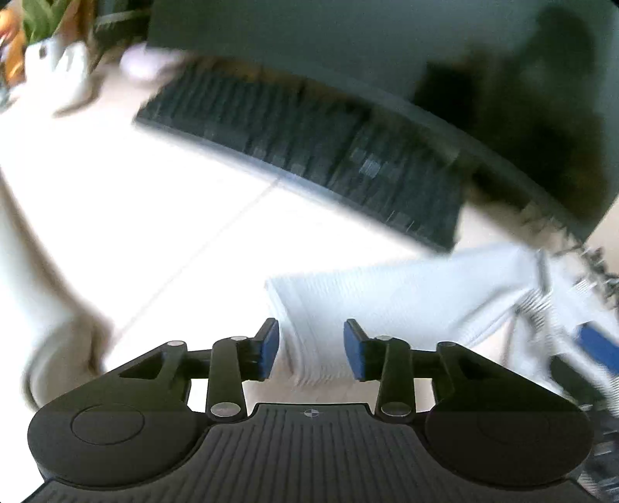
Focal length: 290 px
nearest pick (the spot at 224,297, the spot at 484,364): The spot at 484,364
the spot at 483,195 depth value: 16.3 in
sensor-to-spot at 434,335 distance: 8.5 in
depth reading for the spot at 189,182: 10.8 in
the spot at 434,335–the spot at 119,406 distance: 8.8 in
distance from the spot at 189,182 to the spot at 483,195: 17.0 in
